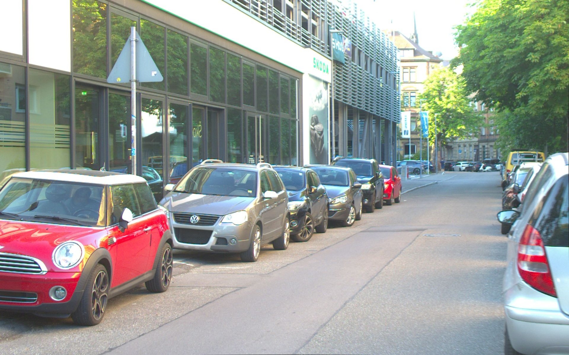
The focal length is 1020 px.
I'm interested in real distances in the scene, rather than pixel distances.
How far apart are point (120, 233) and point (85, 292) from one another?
970 millimetres

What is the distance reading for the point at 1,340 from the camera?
29.6 feet

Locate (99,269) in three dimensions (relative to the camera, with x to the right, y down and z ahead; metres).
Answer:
(-1.73, 0.89, 9.58)

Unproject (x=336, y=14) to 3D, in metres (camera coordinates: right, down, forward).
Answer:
(2.35, -6.95, 44.38)

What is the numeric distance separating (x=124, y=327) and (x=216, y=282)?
3.36m

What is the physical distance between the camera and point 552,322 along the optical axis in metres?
6.18

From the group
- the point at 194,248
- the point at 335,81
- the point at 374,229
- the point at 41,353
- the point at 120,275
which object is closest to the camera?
the point at 41,353

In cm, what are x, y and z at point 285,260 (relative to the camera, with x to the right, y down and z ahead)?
(5, 138, 1627)

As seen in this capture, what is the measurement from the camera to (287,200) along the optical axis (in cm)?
1742

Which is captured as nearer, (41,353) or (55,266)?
(41,353)

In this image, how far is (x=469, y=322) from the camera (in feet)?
31.8

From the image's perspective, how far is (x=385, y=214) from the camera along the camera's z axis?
1188 inches

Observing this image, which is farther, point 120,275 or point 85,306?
point 120,275

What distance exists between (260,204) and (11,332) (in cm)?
697

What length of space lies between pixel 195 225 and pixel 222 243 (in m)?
0.48

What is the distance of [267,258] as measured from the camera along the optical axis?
1670cm

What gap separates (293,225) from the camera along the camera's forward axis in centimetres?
1818

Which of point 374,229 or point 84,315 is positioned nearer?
point 84,315

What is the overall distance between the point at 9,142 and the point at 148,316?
126 feet

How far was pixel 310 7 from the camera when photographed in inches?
1708

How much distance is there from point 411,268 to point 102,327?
5.99 m

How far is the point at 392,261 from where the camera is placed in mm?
15606

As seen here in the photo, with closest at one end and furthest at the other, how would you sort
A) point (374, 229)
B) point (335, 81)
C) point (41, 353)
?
1. point (41, 353)
2. point (374, 229)
3. point (335, 81)
